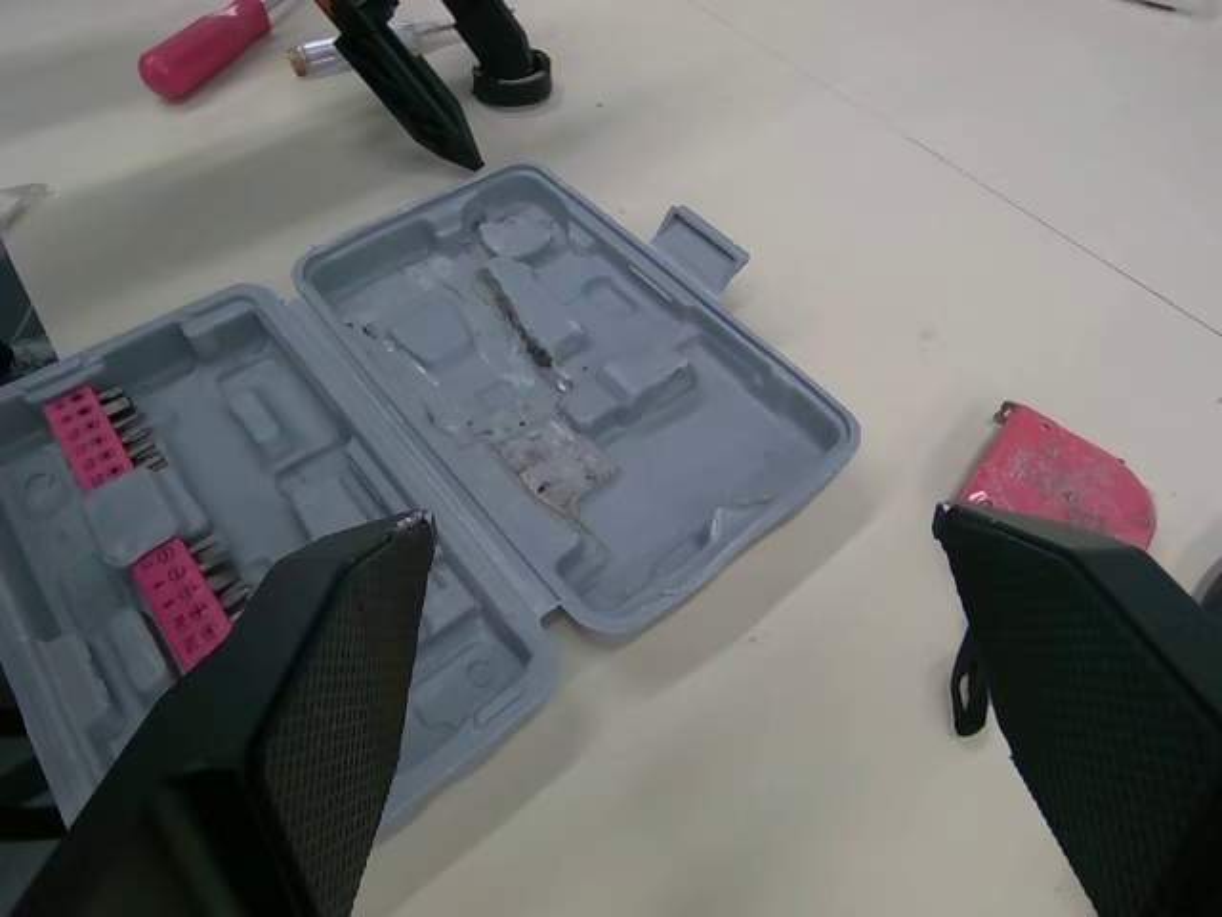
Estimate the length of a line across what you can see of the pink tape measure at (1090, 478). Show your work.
Actual size ~ 5.4 cm
Edges: (986, 452), (1151, 494)
Size in pixels = sqrt((1151 - 986)**2 + (494 - 452)**2) = 170 px
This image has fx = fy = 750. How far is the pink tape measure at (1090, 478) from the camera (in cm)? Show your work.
Distance = focal length * actual size / size in pixels = 750 * 5.4 / 170 = 23.8 cm
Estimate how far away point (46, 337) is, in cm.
29.1
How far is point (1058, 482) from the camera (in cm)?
25.1
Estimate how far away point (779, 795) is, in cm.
20.4
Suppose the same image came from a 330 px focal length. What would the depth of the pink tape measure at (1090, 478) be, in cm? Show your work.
Distance = focal length * actual size / size in pixels = 330 * 5.4 / 170 = 10.5 cm
